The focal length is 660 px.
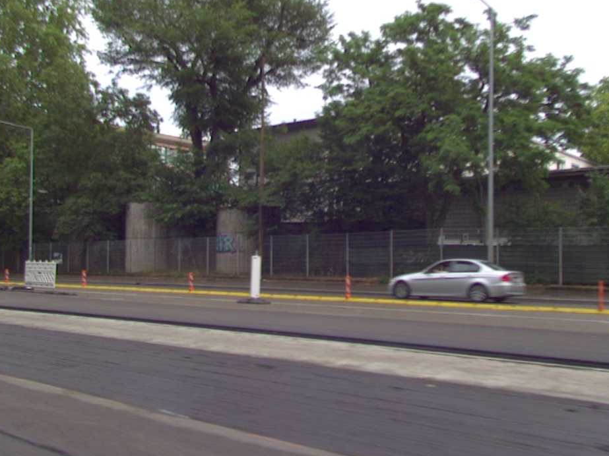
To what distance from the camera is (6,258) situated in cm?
5197

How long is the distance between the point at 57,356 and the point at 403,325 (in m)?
5.97

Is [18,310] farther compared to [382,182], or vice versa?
[382,182]

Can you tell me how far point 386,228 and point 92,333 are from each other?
19.9 m

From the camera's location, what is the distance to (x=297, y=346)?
10451 millimetres

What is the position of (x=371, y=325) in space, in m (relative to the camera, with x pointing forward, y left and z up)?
(12.08, -1.23, -1.75)

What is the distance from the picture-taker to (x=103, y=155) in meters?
57.2

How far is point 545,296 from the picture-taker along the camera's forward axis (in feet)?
65.9

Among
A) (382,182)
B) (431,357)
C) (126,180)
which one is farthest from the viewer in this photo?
(126,180)

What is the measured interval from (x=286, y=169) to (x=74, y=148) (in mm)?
28487

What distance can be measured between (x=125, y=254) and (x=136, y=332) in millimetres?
33780

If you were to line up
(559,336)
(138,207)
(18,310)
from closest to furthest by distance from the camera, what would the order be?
(559,336)
(18,310)
(138,207)

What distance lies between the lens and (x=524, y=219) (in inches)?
1057

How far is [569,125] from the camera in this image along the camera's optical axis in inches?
1161

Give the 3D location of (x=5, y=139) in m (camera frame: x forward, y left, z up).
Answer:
(50.36, 23.17, 6.70)

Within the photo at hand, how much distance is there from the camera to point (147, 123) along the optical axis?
50.4m

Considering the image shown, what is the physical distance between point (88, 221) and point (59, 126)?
1027 cm

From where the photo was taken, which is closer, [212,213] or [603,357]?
[603,357]

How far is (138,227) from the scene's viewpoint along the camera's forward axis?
44.3m

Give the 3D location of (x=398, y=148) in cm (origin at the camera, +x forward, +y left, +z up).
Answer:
(3204, -454, 372)

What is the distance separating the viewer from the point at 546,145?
30.1 m

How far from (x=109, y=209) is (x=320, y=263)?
18.6 meters

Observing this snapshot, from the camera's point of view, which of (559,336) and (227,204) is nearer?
(559,336)
